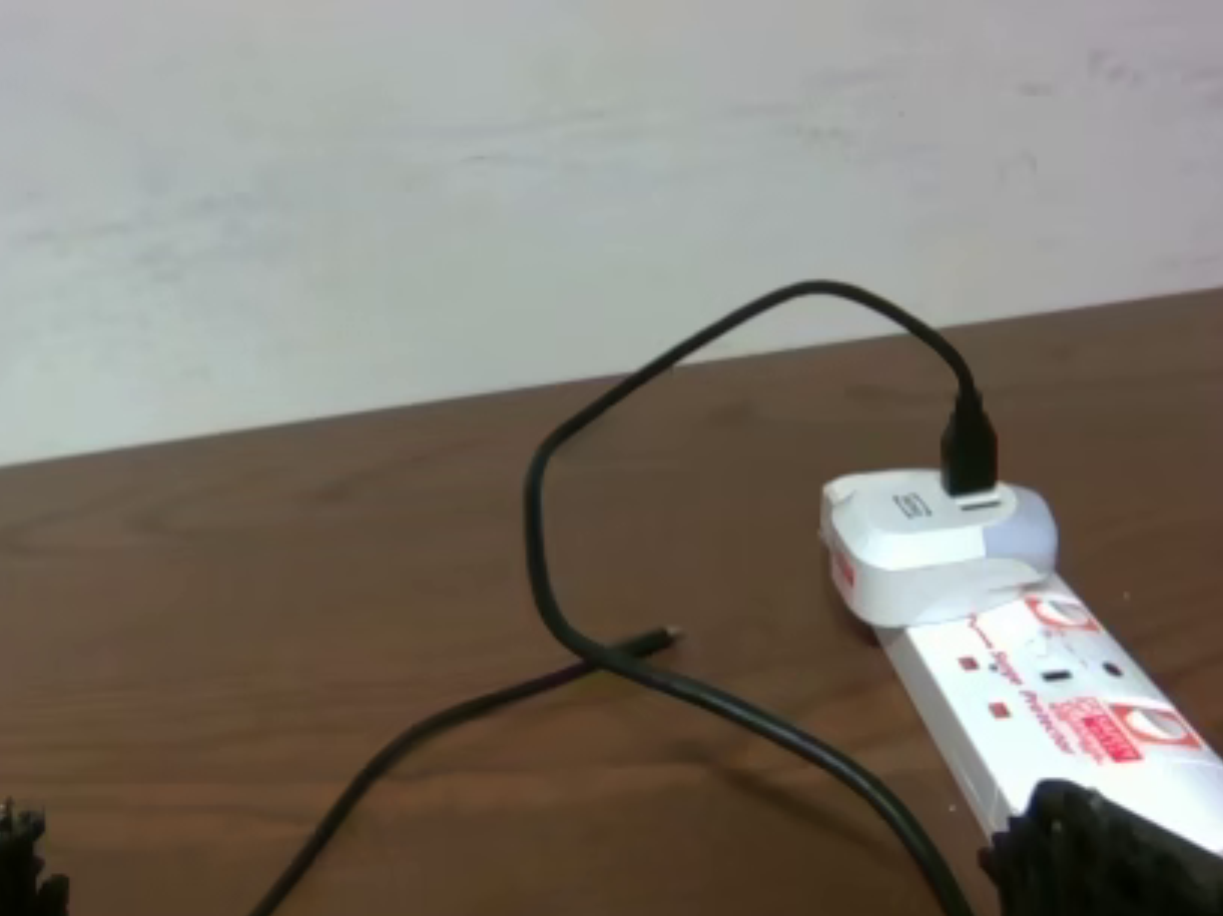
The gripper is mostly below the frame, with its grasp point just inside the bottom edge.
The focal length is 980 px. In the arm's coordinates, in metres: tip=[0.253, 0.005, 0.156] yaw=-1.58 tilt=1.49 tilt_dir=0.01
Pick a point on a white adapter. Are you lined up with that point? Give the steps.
White adapter: pixel (939, 554)
Going straight down, the gripper lands: below the image
Offset right in the image ≈ 0.124 m
Offset up in the image ≈ 0.208 m
Image right, in the arm's axes = (cos(yaw), sin(yaw)) = (cos(-1.58), sin(-1.58)) = (-0.009, -1.000)
Image up, in the arm's axes = (-sin(yaw), cos(yaw)) = (1.000, -0.009)
Move = offset right × image right + offset up × image up = 0.124 × (-0.009, -1.000) + 0.208 × (1.000, -0.009) = (0.207, -0.126) m
New position = tip + move = (0.253, 0.005) + (0.207, -0.126) = (0.460, -0.121) m
Length of the move = √(0.207² + (-0.126)²) = 0.242 m
Lined up (within 0.02 m)? 0.242 ≥ 0.02, so no
